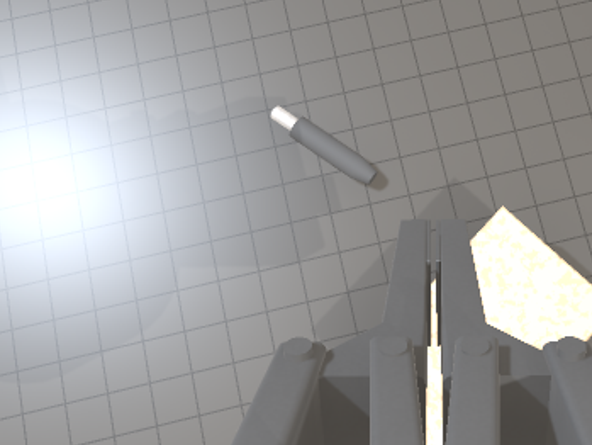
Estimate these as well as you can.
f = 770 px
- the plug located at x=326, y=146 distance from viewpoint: 28.7 centimetres
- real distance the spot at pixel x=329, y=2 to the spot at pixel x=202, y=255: 11.1 centimetres
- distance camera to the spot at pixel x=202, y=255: 29.5 centimetres
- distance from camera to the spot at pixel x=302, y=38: 30.6 centimetres
